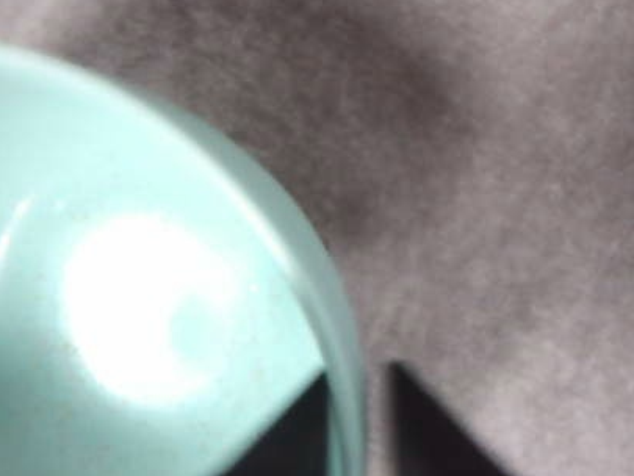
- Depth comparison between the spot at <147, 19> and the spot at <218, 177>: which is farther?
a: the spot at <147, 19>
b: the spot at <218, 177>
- a: the spot at <147, 19>
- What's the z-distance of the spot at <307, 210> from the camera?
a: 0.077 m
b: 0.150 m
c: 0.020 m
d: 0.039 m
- b: 0.150 m
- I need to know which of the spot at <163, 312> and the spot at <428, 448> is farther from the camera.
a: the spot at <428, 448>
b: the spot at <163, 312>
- b: the spot at <163, 312>
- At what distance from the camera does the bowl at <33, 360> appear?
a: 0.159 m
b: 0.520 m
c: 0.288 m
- a: 0.159 m
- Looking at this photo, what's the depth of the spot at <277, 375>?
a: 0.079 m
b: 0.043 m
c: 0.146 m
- c: 0.146 m
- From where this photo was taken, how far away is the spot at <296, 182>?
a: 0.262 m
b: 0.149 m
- b: 0.149 m
